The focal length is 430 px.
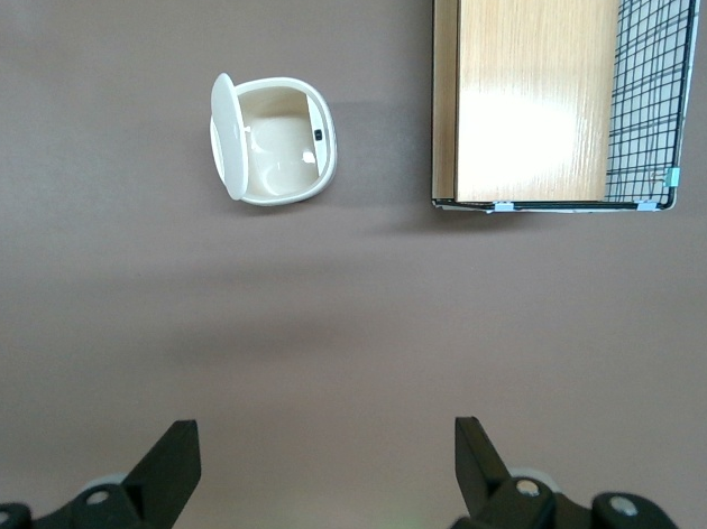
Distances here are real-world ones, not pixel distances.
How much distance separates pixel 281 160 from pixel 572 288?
1.484ft

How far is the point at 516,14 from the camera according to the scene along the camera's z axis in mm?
412

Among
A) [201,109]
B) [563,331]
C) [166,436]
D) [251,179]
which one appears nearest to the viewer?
[166,436]

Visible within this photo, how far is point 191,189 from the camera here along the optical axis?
60.3 cm

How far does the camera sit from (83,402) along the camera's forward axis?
0.655m

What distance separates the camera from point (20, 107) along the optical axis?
1.927 ft

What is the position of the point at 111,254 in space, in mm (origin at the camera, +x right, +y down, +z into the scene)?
(-346, -14, 619)

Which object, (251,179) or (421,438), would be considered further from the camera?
(421,438)

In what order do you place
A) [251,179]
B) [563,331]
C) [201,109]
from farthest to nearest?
[563,331], [201,109], [251,179]

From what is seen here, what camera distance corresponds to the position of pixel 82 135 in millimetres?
593

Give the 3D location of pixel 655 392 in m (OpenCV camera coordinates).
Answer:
(0.458, 0.195, 0.642)

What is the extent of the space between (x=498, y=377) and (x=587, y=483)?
233 mm

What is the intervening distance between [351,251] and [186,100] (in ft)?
0.996

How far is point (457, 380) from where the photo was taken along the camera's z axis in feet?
2.108

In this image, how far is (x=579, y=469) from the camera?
66.3cm

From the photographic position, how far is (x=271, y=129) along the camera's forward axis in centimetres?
58.3

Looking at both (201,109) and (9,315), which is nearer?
(201,109)

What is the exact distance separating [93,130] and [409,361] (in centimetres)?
54.9

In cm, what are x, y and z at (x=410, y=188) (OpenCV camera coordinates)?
(7.8, -10.5, 59.9)

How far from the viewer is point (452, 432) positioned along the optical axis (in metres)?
0.655

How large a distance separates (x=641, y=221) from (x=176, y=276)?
666 millimetres

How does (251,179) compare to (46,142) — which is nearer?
(251,179)

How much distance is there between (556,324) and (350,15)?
20.34 inches
